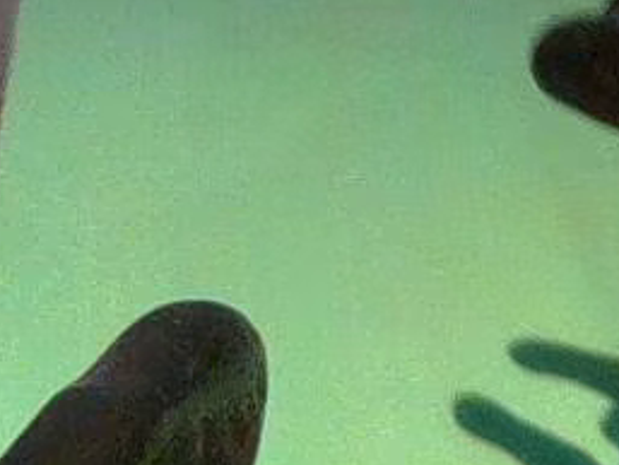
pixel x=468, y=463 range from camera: 30 centimeters.
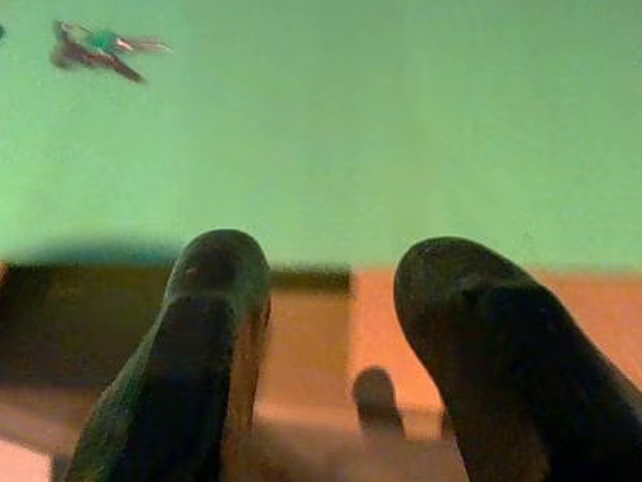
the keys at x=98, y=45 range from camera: 29 centimeters.
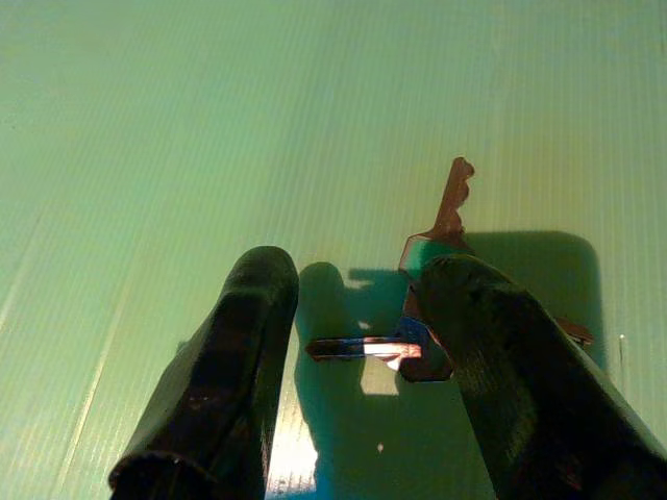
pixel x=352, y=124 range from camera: 15 centimeters.
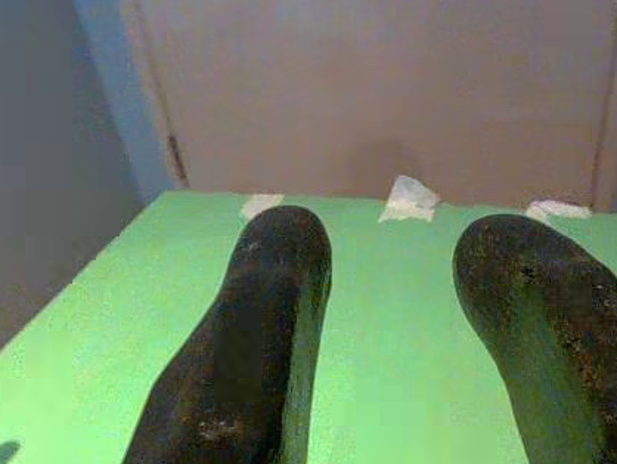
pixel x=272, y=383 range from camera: 6 centimeters.
